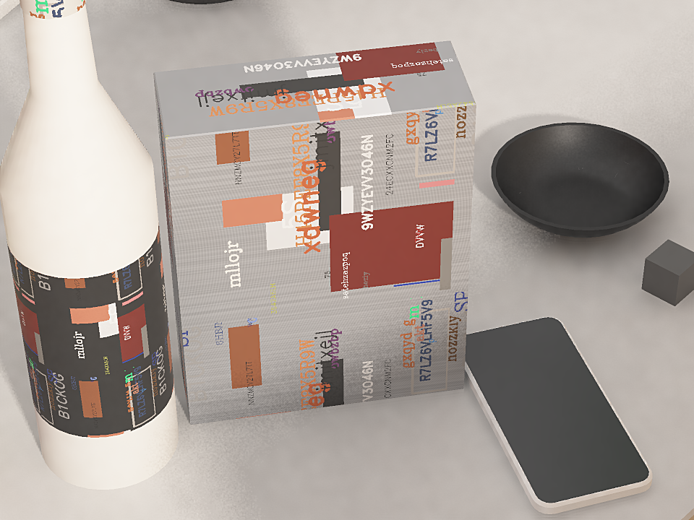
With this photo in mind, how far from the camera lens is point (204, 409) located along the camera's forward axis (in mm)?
1030

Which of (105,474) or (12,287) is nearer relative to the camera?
(105,474)

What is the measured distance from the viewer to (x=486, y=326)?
3.601 ft

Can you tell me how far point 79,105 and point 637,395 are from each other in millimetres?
374

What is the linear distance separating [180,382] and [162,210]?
0.160 metres

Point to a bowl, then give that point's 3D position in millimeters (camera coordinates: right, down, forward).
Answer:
(580, 178), at (150, -52, 1199)

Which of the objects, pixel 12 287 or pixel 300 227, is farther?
pixel 12 287

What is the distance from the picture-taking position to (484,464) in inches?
39.86

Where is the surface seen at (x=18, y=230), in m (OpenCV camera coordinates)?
(-0.159, -0.014, 0.898)

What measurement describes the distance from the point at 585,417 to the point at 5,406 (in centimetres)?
32.5

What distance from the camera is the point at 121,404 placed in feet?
3.159

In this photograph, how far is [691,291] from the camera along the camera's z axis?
111.9 cm

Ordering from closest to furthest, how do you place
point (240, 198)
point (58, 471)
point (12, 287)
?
point (240, 198), point (58, 471), point (12, 287)

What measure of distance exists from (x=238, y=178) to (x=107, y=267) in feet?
0.268

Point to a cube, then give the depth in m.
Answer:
(669,272), 1.098 m

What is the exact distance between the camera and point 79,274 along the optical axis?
0.902m

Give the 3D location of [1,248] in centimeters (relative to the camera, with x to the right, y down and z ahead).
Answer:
(-21.5, -0.7, 115.7)

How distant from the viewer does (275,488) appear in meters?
1.000

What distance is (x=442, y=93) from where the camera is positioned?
936mm
